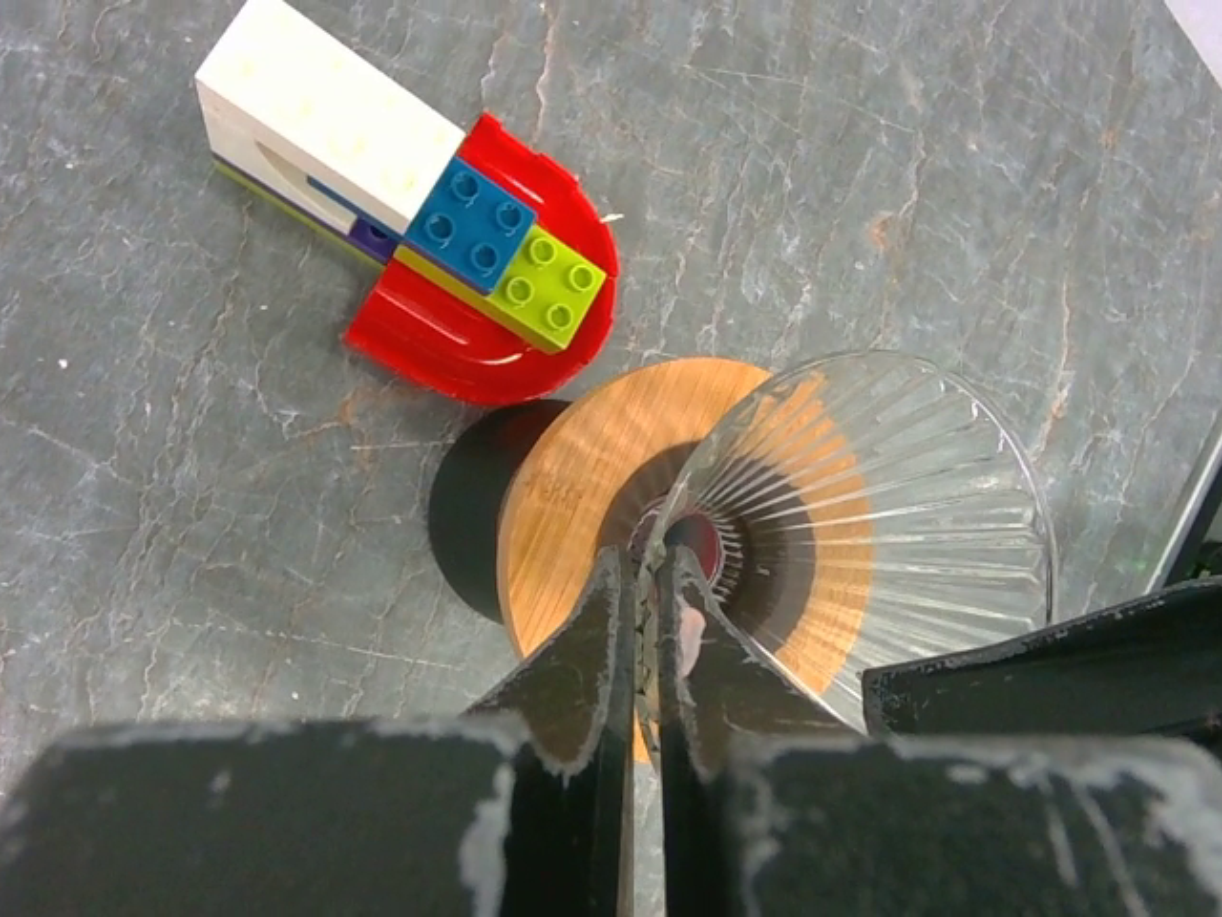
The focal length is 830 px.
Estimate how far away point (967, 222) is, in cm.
42.5
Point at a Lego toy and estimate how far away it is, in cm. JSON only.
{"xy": [487, 310], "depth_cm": 28.5}
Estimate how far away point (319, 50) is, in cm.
22.3
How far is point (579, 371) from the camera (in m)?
0.31
